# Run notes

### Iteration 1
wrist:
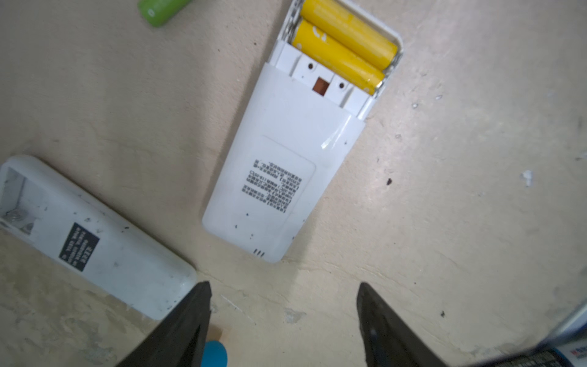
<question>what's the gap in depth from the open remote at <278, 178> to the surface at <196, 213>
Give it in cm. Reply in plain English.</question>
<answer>Around 3.4cm, I think.</answer>
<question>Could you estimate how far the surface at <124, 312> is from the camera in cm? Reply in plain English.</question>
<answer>Depth: 18.1cm.</answer>
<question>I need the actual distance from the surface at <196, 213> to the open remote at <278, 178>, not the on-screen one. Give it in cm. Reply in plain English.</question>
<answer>I'd say 6.9cm.</answer>

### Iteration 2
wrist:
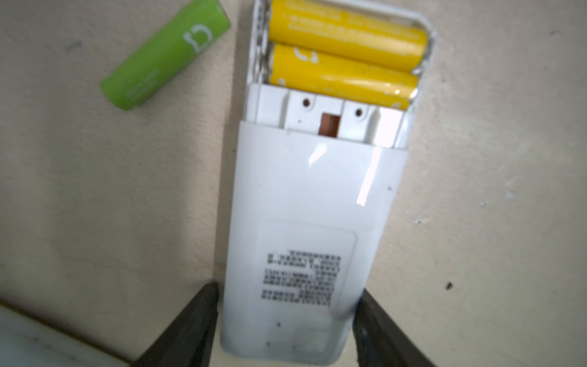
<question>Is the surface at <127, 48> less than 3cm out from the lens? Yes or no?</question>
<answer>no</answer>
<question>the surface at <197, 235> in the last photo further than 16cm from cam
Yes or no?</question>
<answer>no</answer>
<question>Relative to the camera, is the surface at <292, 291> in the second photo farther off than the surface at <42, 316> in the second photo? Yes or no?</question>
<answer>no</answer>
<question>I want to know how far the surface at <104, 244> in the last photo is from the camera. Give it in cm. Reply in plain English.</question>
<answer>Looks like 8.8cm.</answer>
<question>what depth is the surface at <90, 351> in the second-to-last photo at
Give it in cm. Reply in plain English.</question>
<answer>Maybe 21.0cm.</answer>
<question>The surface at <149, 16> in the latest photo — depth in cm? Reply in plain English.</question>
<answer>Depth: 6.4cm.</answer>
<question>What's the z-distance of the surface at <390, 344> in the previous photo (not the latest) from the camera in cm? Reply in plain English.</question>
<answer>Estimated at 6.6cm.</answer>
